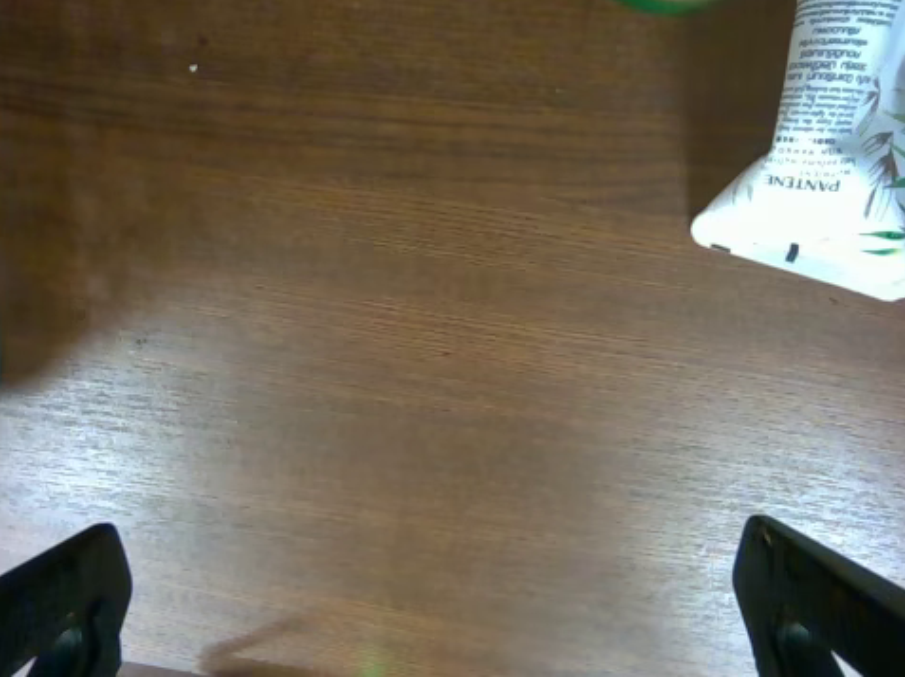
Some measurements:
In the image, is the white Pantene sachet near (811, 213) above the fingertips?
Yes.

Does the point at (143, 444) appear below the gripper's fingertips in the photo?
No.

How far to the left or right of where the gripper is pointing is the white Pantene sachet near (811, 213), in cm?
It comes to 12.6 cm to the right.

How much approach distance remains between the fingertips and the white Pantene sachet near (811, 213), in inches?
Still 5.2 in.

